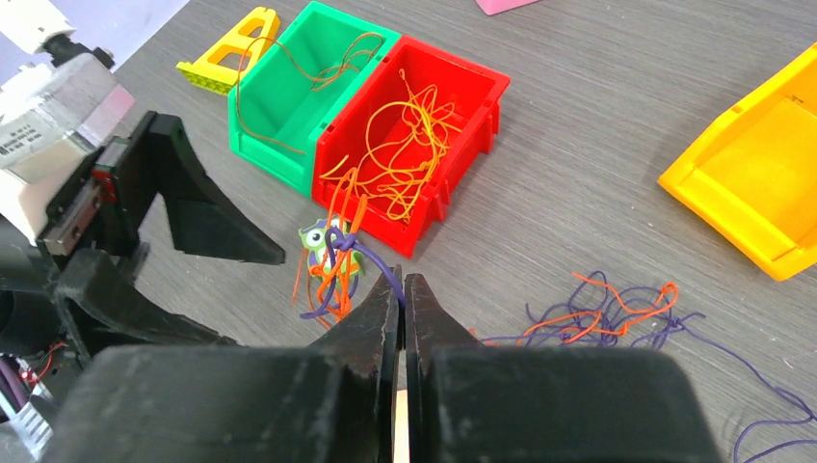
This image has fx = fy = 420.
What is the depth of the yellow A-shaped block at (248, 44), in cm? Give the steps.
Actual size ≈ 13.7 cm
Opposite edges: (194, 84), (279, 23)
Size in the image = √((279 - 194)² + (84 - 23)²) = 105 px
Depth = focal length · actual size / size in the image = 420 · 13.7 / 105 = 54.8 cm
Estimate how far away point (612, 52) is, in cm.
45.6
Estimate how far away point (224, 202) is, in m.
0.273
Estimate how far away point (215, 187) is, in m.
0.269
